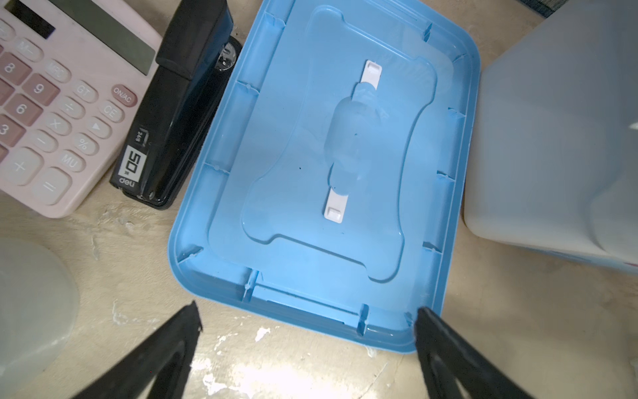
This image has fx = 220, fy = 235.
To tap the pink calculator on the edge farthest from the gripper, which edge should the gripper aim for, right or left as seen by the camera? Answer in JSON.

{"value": "left"}

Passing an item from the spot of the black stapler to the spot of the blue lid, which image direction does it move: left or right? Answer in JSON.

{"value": "right"}

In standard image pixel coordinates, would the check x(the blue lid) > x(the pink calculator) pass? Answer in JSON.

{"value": "yes"}

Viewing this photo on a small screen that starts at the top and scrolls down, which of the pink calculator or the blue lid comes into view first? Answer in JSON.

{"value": "the pink calculator"}

